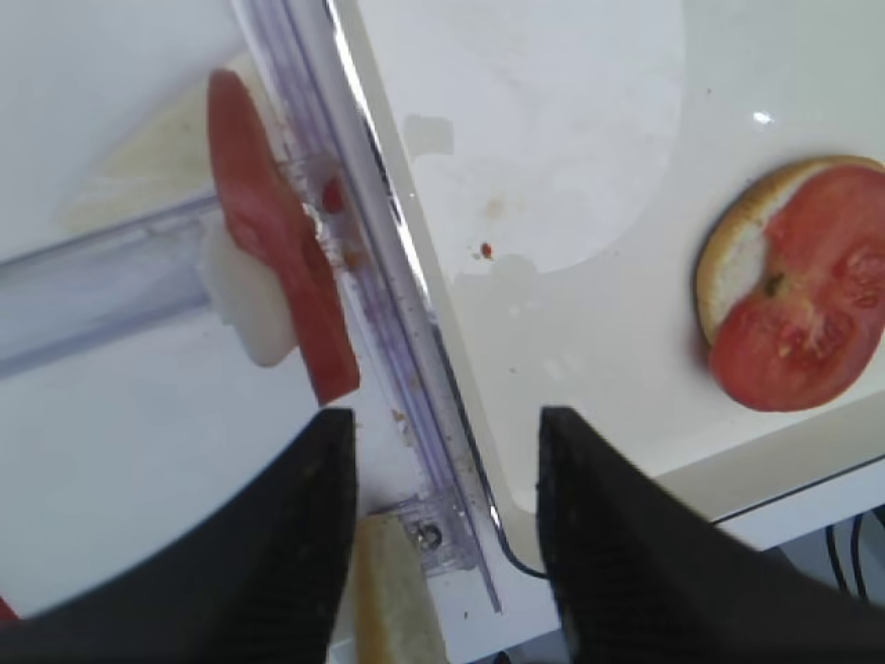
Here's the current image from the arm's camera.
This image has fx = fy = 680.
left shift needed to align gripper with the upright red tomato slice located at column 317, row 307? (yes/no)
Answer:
Yes
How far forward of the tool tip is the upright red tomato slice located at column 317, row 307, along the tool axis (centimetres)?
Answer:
About 5.0cm
